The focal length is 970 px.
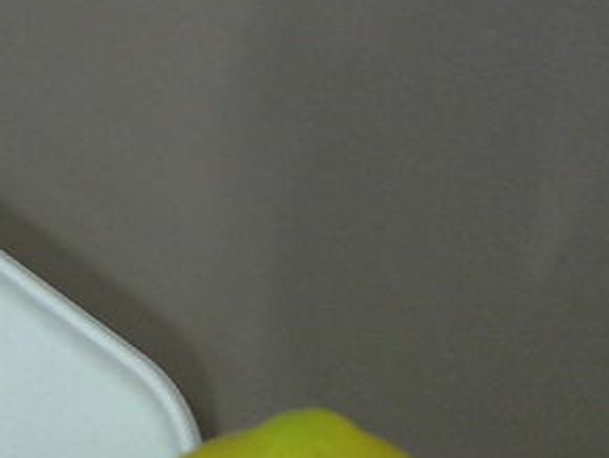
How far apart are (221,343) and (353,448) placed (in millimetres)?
102

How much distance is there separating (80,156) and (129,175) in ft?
0.052

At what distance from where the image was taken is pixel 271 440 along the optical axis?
154 millimetres

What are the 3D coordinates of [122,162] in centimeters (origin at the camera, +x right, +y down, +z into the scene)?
(-4.9, -1.8, 25.7)

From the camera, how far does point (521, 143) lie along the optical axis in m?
0.227

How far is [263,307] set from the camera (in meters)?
0.246

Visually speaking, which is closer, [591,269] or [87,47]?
[591,269]

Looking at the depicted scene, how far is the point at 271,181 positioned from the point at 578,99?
0.075 metres

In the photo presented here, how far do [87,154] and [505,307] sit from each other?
0.116 meters

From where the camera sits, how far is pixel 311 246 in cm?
24.2

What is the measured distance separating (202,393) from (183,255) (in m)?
0.036

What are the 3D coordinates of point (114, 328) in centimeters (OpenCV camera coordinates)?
(-5.1, 2.7, 25.8)

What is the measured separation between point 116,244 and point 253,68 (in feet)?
0.197

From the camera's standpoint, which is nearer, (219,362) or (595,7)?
(595,7)

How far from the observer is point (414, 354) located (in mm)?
235

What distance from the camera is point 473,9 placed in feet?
0.753

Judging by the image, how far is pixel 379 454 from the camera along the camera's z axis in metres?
0.154

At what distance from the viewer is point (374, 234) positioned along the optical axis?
0.780 ft

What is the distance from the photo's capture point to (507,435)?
0.754 feet

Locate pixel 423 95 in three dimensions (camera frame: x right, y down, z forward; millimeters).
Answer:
(28, -32, 233)

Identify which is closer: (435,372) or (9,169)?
(435,372)
